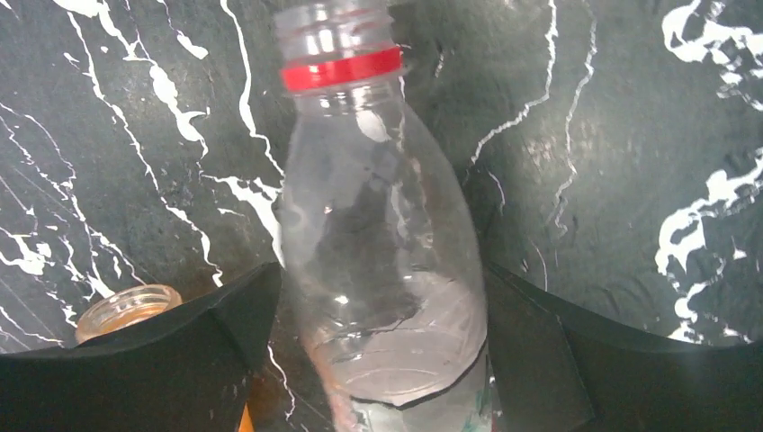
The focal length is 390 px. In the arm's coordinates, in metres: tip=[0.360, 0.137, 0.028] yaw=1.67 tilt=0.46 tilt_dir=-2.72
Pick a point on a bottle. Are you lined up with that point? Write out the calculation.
Bottle: pixel (385, 290)
Spot straight below the gripper: (377, 269)
Gap right in the picture ~ 0.007 m
Gap up in the picture ~ 0.012 m (as if seen from straight overhead; perspective puts the point's pixel below the landing spot)
Picture right, in the arm's axes = (cos(yaw), sin(yaw)) = (cos(1.67), sin(1.67)) = (-0.099, 0.995)
Picture up, in the arm's axes = (-sin(yaw), cos(yaw)) = (-0.995, -0.099)
Move = gap right * picture right + gap up * picture up = 0.007 * (-0.099, 0.995) + 0.012 * (-0.995, -0.099) = (-0.013, 0.006) m
Target = tip + move = (0.360, 0.137) + (-0.013, 0.006) = (0.347, 0.143) m
Distance to move = sqrt((-0.013)**2 + 0.006**2) = 0.014 m
Lined up (within 0.02 m)? 0.014 < 0.02, so yes
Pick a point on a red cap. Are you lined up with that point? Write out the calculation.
Red cap: pixel (309, 76)
Spot straight below the gripper: (377, 269)
Gap right in the picture ~ -0.015 m
Gap up in the picture ~ 0.071 m
Picture right, in the arm's axes = (cos(yaw), sin(yaw)) = (cos(1.67), sin(1.67)) = (-0.099, 0.995)
Picture up, in the arm's axes = (-sin(yaw), cos(yaw)) = (-0.995, -0.099)
Move = gap right * picture right + gap up * picture up = -0.015 * (-0.099, 0.995) + 0.071 * (-0.995, -0.099) = (-0.069, -0.022) m
Target = tip + move = (0.360, 0.137) + (-0.069, -0.022) = (0.291, 0.115) m
Distance to move = sqrt((-0.069)**2 + (-0.022)**2) = 0.072 m
Lined up (within 0.02 m)? 0.072 >= 0.02, so no
